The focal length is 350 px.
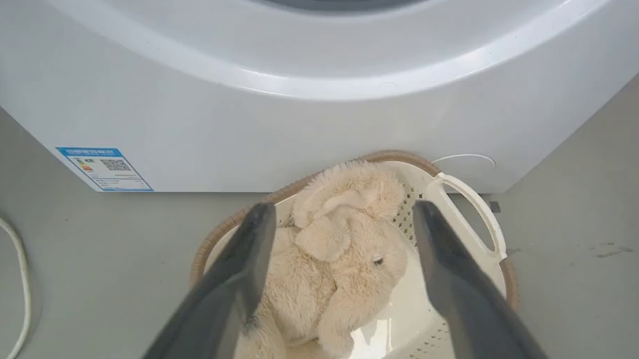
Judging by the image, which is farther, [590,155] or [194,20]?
[590,155]

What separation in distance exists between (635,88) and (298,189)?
0.823 m

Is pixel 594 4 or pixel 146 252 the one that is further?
pixel 146 252

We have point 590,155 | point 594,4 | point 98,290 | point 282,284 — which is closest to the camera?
point 594,4

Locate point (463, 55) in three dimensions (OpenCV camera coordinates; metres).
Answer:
(0.137, -0.119, 0.331)

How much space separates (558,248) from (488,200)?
144 mm

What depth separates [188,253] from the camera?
52.0 cm

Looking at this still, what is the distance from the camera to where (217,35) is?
1.084 feet

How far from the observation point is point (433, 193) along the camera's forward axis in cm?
43.3

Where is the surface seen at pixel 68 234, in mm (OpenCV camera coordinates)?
(-365, 81, 534)

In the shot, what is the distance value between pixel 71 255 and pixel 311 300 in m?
0.374

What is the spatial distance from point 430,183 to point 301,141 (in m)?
0.169

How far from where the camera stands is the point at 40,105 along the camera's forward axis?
38.1 centimetres

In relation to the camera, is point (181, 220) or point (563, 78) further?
point (181, 220)

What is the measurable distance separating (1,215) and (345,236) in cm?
52.7

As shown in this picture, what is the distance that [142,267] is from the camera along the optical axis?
509 mm

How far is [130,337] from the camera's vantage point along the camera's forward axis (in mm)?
463

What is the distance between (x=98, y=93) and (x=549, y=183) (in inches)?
27.24

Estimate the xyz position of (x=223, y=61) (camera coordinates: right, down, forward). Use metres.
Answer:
(-0.088, -0.109, 0.345)

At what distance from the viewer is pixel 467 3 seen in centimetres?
29.6

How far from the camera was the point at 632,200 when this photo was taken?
1.945 feet

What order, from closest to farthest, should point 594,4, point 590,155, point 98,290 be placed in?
point 594,4
point 98,290
point 590,155

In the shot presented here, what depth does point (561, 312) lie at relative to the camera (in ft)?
1.627
